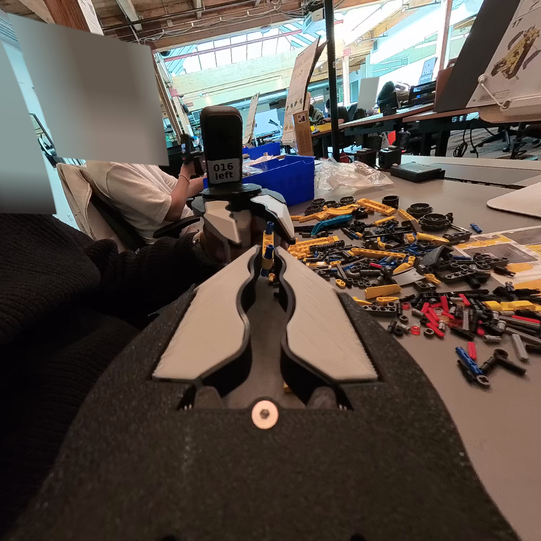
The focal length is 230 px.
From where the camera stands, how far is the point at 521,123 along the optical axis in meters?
2.245

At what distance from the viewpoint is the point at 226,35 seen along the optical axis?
486.1cm

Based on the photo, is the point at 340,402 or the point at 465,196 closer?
the point at 340,402

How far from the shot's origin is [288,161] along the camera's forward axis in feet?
2.342

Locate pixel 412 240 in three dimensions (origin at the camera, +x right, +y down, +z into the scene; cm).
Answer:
(20.2, -4.3, 32.4)

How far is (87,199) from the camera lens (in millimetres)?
902

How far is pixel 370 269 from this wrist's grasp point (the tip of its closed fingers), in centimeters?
19.4

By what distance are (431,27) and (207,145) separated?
764.3cm

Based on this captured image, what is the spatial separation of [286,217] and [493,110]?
1.277 ft

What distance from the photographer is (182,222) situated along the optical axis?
3.254 feet

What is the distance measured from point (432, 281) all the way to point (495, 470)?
168mm

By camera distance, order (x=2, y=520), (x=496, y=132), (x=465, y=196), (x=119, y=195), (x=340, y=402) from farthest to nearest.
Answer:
(x=496, y=132)
(x=119, y=195)
(x=465, y=196)
(x=2, y=520)
(x=340, y=402)

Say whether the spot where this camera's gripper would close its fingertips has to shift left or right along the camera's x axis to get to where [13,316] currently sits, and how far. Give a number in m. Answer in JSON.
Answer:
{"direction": "left", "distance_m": 0.194}

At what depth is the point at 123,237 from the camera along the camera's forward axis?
3.491ft

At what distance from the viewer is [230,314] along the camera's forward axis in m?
0.084

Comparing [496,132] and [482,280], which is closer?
[482,280]

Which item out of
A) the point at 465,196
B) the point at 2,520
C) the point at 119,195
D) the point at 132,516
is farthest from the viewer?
the point at 119,195

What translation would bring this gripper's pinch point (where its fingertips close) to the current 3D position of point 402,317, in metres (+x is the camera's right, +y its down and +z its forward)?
(0.127, 0.060, 0.067)

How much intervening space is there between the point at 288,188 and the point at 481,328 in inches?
19.00

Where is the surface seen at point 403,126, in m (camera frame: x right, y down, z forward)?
(1.276, -1.388, 2.185)

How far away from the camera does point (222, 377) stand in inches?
2.61

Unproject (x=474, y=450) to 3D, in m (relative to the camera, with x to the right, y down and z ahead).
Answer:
(0.119, 0.105, 0.132)

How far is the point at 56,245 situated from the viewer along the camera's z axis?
24.7 centimetres

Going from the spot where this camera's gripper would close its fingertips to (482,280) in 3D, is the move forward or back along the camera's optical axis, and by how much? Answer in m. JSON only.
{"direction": "forward", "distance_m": 0.084}

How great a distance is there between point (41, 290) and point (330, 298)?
0.251 metres

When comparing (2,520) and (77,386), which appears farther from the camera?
(77,386)

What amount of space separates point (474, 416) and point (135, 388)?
0.646ft
